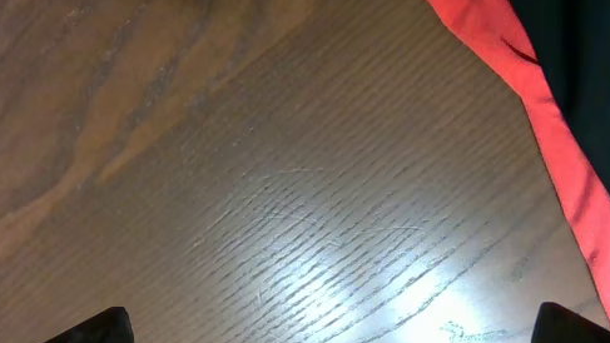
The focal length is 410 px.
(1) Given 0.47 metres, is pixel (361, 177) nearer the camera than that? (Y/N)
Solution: Y
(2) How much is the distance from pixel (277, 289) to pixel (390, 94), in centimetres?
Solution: ~12.4 centimetres
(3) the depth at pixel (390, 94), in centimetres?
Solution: ~19.7 centimetres
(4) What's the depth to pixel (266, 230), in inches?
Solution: ~8.7 inches
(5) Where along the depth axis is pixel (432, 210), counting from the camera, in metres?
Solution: ~0.213 metres
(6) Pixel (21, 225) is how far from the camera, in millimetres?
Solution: ~226 millimetres
